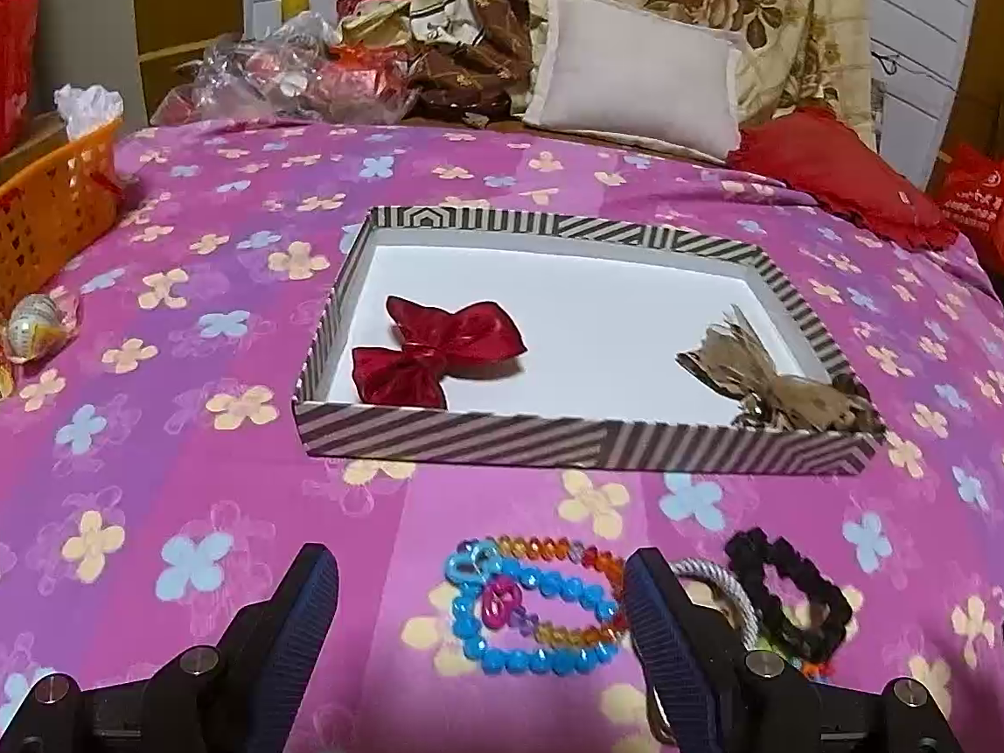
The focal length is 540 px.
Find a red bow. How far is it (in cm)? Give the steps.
Position in the image: (443, 343)
Edges: (353, 349), (511, 357)
Size in pixels = √((511 - 353)² + (357 - 349)²) = 158 px
Physical size ≈ 8.6 cm
Depth = focal length × physical size / size in pixels = 540 × 8.6 / 158 = 29.4 cm
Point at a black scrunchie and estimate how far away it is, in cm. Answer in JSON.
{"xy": [749, 552], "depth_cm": 22.1}
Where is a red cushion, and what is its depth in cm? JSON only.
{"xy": [808, 149], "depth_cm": 69.3}
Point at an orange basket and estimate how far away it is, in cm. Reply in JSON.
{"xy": [59, 205], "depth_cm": 36.7}
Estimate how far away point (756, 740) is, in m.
0.06
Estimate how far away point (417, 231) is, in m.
0.40
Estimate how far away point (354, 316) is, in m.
0.34
